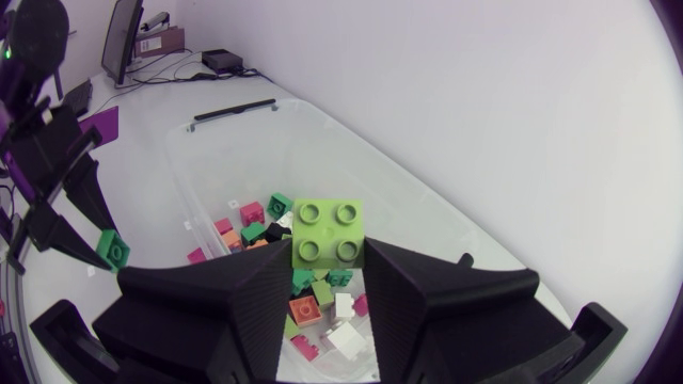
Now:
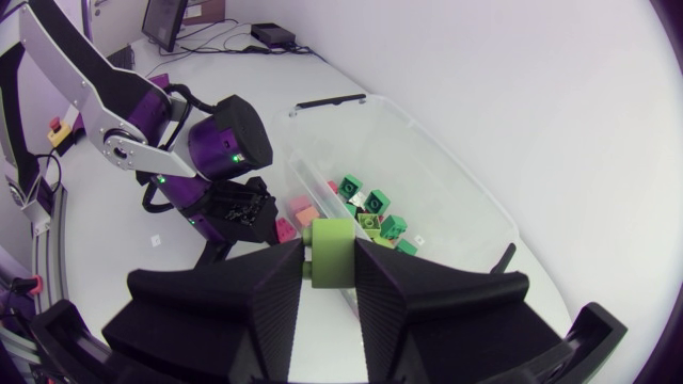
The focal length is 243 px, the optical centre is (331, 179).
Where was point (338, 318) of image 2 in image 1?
hidden
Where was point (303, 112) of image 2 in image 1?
[202, 126]
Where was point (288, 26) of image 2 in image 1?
[237, 50]
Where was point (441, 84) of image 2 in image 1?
[385, 86]
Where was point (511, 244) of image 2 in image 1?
[465, 254]
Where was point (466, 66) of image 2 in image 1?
[409, 62]
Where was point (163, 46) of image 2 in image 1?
[115, 79]
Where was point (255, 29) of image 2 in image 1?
[205, 56]
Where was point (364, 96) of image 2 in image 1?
[274, 101]
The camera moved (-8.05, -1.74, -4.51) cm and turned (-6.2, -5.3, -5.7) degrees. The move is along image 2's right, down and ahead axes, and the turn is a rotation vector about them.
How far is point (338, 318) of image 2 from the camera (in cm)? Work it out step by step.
In image 1: hidden, so can't triangulate
Depth ≈ 29.2 cm
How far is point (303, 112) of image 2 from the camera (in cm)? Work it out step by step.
In image 1: (202, 126)
Lens distortion: too large to triangulate
Depth ≈ 29.1 cm
